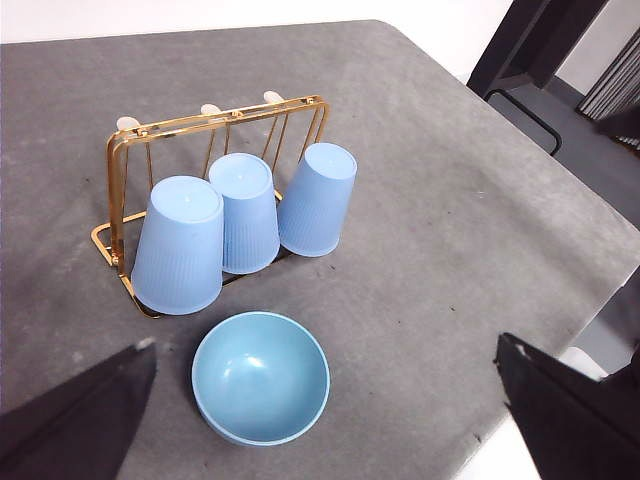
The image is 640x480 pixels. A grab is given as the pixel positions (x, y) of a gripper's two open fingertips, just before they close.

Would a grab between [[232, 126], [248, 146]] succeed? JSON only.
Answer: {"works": true}

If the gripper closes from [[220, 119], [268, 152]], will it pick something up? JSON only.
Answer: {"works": true}

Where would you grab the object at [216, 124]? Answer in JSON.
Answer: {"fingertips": [[221, 128], [240, 151]]}

